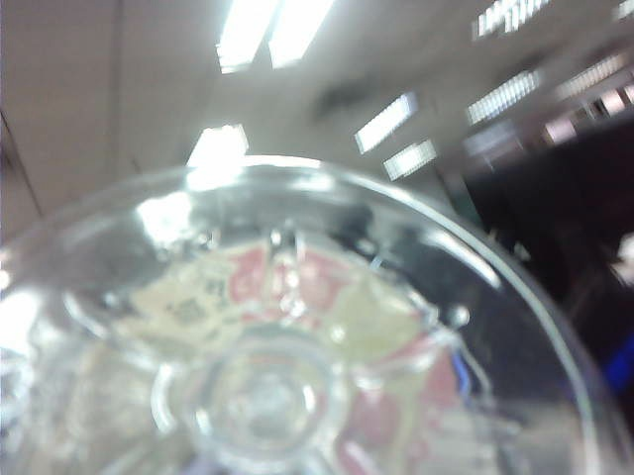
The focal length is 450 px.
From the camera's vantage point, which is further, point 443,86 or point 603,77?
point 603,77

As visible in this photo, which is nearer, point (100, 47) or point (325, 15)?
point (100, 47)

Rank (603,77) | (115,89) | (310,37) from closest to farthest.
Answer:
(115,89), (310,37), (603,77)

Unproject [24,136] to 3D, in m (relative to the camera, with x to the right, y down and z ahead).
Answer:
(-1.856, -0.634, 2.781)

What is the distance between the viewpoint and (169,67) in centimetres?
271.1

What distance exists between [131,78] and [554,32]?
3870 mm

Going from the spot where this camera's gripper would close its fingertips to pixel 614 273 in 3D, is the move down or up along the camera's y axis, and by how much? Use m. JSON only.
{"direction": "down", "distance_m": 0.054}

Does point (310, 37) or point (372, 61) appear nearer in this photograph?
point (310, 37)

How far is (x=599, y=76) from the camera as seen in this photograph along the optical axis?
6.032 metres

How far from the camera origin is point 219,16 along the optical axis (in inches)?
97.47

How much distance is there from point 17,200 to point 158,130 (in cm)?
119.2

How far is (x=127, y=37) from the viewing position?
2.360 meters

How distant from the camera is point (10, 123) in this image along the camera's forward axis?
8.617 feet

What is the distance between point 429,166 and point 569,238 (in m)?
5.282

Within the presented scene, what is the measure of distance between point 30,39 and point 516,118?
5841mm

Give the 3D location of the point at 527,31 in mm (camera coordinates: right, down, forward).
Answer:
(1835, -1889, 4106)

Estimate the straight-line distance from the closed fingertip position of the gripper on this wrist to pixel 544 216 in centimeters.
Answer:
126.4

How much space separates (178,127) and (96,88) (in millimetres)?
765

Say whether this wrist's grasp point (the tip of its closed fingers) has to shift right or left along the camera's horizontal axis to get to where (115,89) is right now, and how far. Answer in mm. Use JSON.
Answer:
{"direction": "left", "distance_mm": 1248}

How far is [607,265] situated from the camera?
1175 millimetres

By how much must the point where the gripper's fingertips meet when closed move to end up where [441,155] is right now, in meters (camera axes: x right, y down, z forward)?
(1.602, -1.180, 6.096)

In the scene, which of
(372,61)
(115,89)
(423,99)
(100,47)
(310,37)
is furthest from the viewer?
(423,99)

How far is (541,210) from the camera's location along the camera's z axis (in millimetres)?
1208

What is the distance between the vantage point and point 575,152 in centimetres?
130.8

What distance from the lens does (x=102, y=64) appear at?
248.0 cm

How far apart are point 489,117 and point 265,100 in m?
3.941

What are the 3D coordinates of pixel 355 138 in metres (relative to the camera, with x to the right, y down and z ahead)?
(0.325, -1.107, 4.929)
